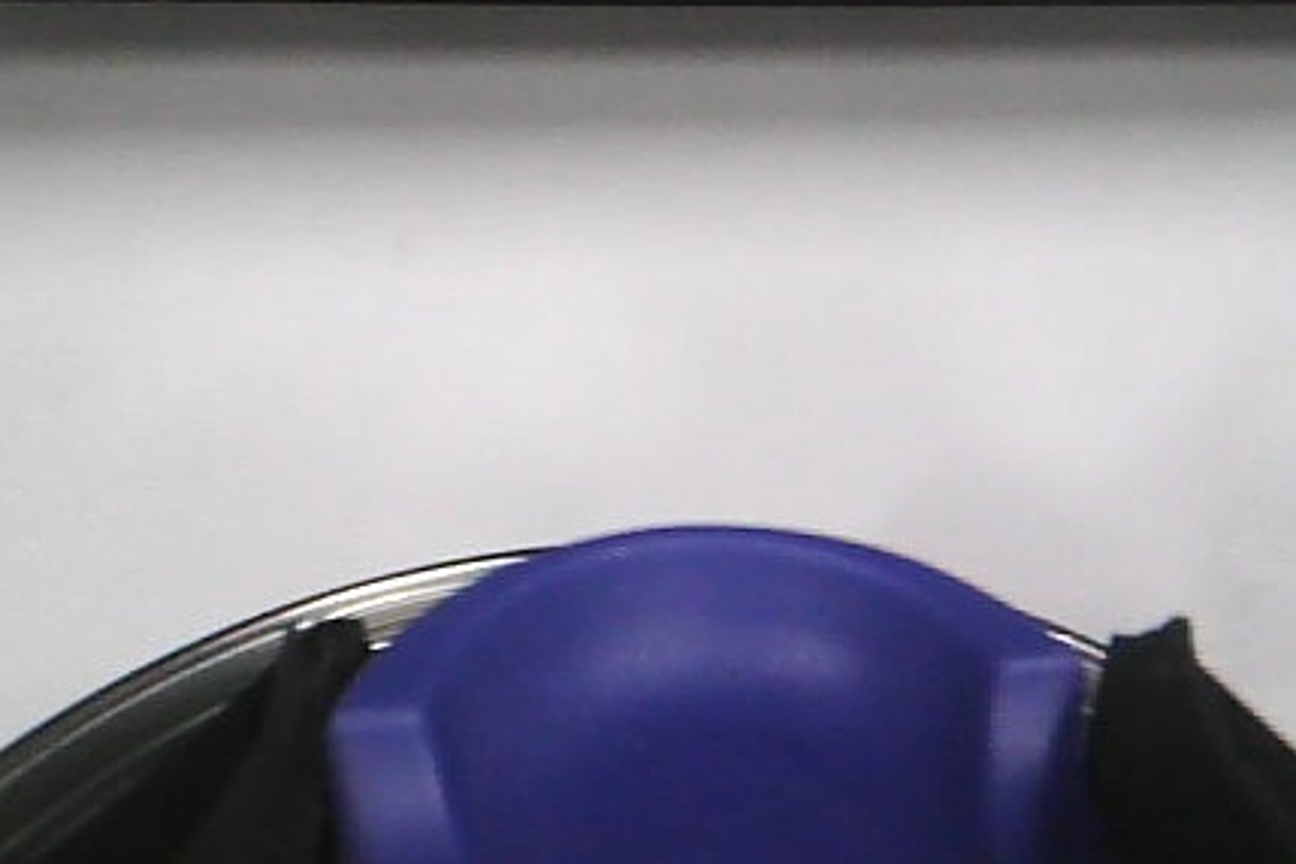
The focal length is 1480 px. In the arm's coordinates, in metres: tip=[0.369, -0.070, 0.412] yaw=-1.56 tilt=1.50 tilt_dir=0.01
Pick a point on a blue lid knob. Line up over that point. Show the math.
Blue lid knob: pixel (714, 856)
Spot straight below the gripper: (742, 732)
Error right in the image ≈ -0.002 m
Error up in the image ≈ -0.011 m
Image right, in the arm's axes = (cos(yaw), sin(yaw)) = (cos(-1.56), sin(-1.56)) = (0.011, -1.000)
Image up, in the arm's axes = (-sin(yaw), cos(yaw)) = (1.000, 0.011)
Move = error right × image right + error up × image up = -0.002 × (0.011, -1.000) + (-0.011) × (1.000, 0.011) = (-0.011, 0.002) m
New position = tip + move = (0.369, -0.070) + (-0.011, 0.002) = (0.358, -0.068) m
Length of the move = √((-0.011)² + 0.002²) = 0.011 m
Lined up to begin with (within 0.02 m)? 0.011 < 0.02, so yes
